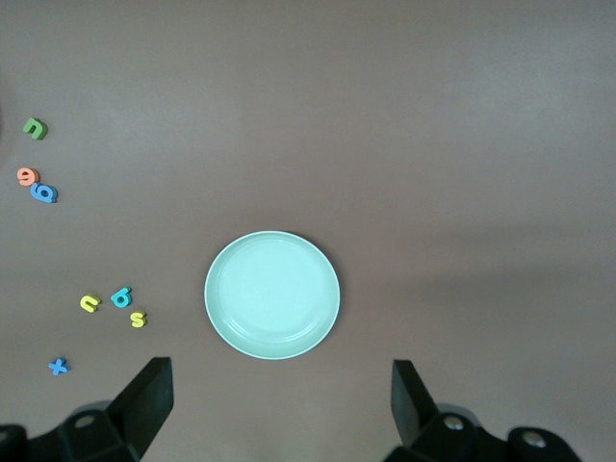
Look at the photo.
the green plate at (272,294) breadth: 20.0 cm
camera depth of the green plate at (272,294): 56.6 cm
